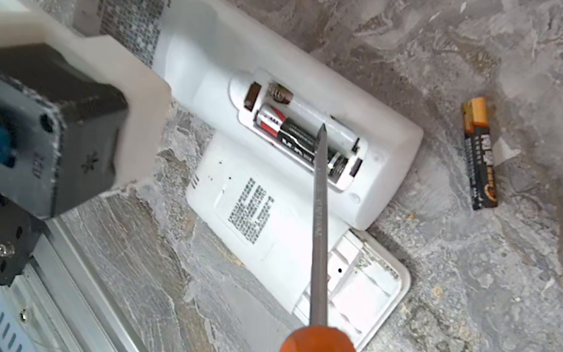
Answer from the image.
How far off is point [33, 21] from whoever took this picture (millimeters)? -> 130mm
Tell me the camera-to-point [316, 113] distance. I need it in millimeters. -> 201mm
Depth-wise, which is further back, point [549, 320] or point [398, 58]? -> Point [398, 58]
